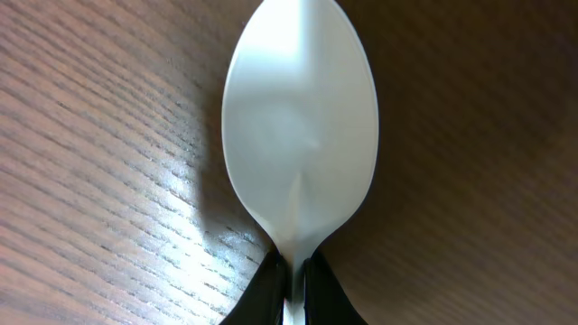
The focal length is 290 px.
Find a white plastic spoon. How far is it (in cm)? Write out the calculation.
Pixel: (302, 125)
Opposite edges: (226, 162), (374, 162)
Size in the image = 374 - 226 = 148 px
True size: about 4.1 cm
Depth = focal length * true size / size in the image = 290 * 4.1 / 148 = 8.0 cm
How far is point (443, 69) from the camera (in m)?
0.08
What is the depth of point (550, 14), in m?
0.07
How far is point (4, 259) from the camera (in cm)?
9.6
